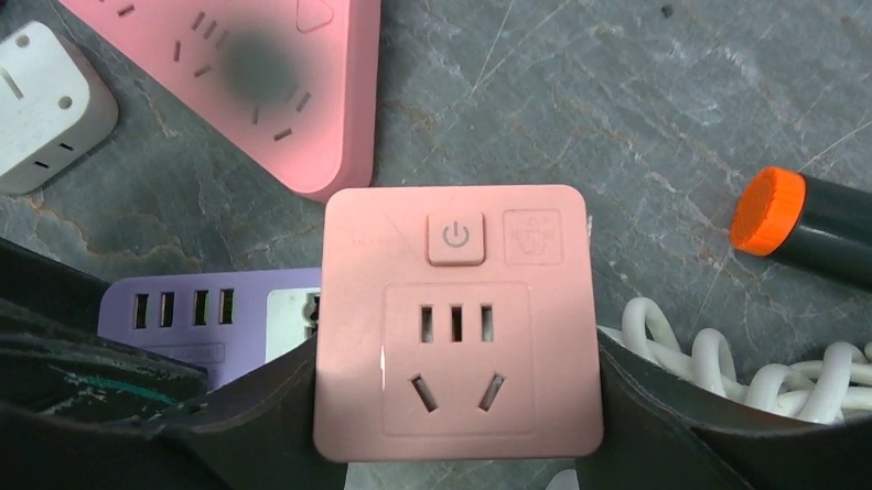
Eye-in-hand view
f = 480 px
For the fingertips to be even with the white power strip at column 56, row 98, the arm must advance 0.097 meters.
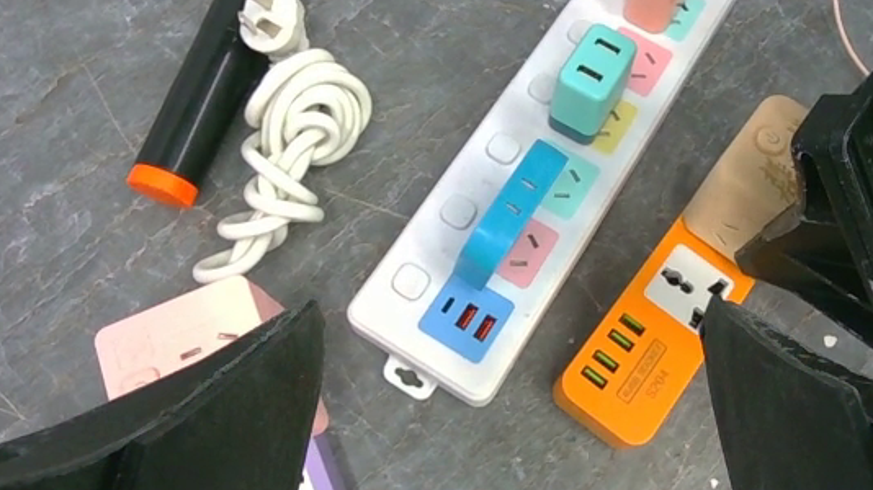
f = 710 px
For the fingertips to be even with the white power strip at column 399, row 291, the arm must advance 0.109 meters.
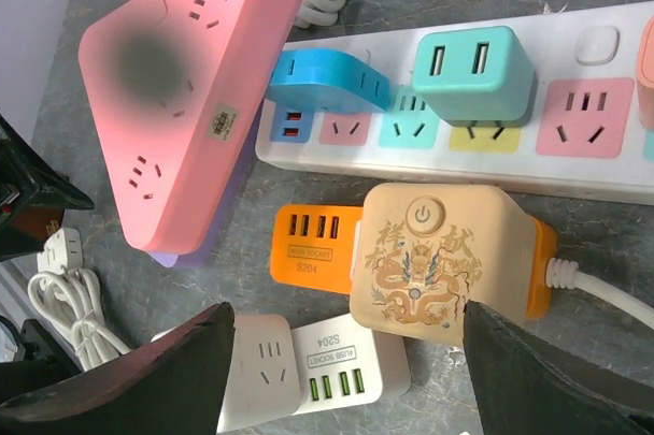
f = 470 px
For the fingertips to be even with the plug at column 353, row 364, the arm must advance 0.032 meters.
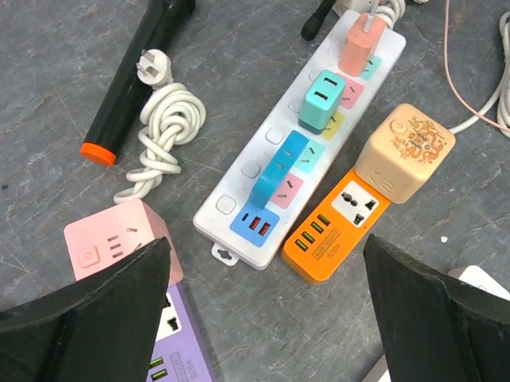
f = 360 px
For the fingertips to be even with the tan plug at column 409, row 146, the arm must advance 0.136 meters.
